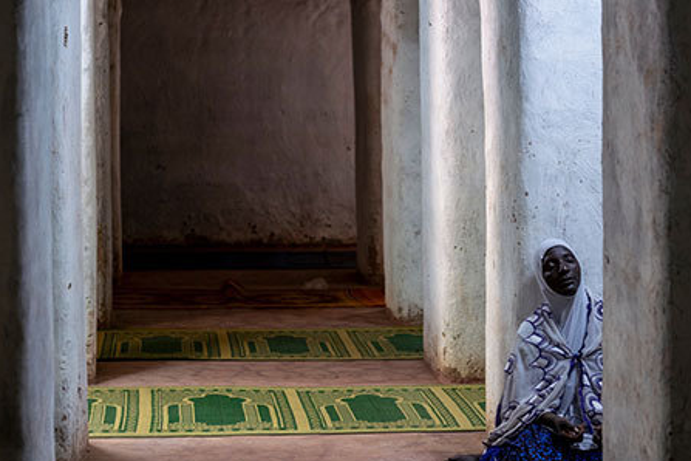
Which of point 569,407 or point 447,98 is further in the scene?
point 447,98

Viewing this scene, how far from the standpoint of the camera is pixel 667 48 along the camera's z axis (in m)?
4.25

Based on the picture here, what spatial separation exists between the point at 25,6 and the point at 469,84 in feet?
15.7

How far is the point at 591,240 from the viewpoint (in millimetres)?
7073

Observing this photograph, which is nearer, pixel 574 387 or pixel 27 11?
pixel 27 11

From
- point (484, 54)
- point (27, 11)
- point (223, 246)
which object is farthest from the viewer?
point (223, 246)

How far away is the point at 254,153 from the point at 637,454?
1254 cm

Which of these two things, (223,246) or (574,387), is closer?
(574,387)

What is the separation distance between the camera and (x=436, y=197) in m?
9.25

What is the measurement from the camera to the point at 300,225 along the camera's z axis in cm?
1704

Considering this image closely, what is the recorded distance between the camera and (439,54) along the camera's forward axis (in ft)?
29.1

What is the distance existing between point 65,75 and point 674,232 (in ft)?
10.9

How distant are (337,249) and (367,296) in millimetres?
3994

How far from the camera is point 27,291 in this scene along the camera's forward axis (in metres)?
4.30

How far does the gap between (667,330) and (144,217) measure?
1307cm

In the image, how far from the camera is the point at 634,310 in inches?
179

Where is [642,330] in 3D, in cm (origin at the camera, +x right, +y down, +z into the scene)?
(91, 30, 448)

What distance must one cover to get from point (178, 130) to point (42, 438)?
40.6 feet

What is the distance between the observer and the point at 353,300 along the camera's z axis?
1232cm

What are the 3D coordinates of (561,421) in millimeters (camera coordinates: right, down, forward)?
(934, 824, 6361)

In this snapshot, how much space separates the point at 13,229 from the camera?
421 cm

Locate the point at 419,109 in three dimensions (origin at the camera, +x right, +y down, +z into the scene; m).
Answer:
(0.55, -0.90, 10.95)

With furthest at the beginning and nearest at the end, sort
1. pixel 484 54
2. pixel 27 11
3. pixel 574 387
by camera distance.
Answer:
1. pixel 484 54
2. pixel 574 387
3. pixel 27 11
